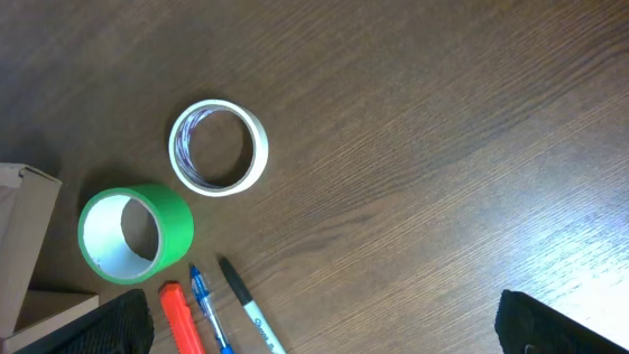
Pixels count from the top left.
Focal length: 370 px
I'd like the distance from the camera to the spot at (380, 337).
(1) 14.0 inches (2) 9.2 inches (3) 21.1 inches
Answer: 1
What's the depth of the spot at (422, 8) in this frame?
(1) 12.9 inches (2) 3.9 inches (3) 2.1 inches (4) 7.1 inches
Answer: 1
What is the direct line distance between the spot at (125, 12) and the spot at (192, 225)?
(1) 9.0 inches (2) 2.1 inches (3) 4.3 inches (4) 18.8 inches
Answer: 1
Distance of the spot at (446, 266) from the lens?
(1) 134.4 inches (2) 13.3 inches (3) 62.2 inches (4) 28.8 inches
Answer: 2
Say the depth of the spot at (125, 12).
(1) 31.9 inches (2) 14.8 inches (3) 3.2 inches (4) 6.9 inches
Answer: 2
